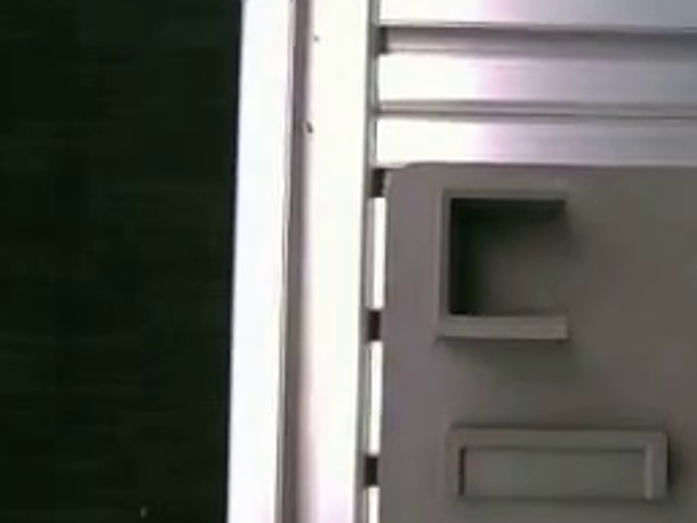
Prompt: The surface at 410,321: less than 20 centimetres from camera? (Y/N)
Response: N

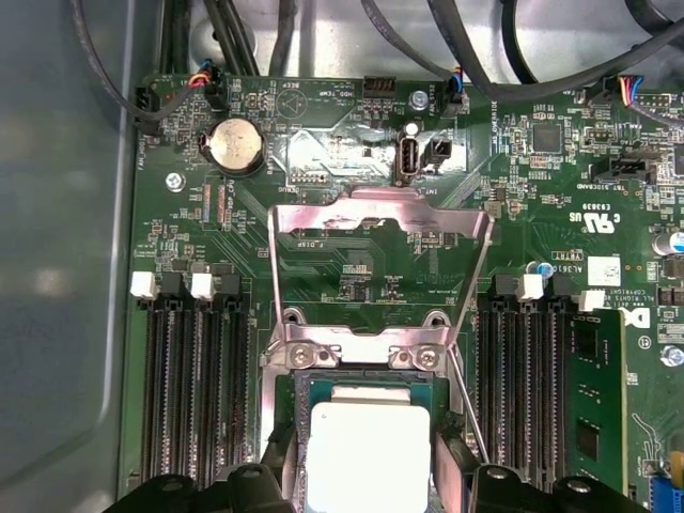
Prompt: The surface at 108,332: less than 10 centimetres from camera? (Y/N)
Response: N

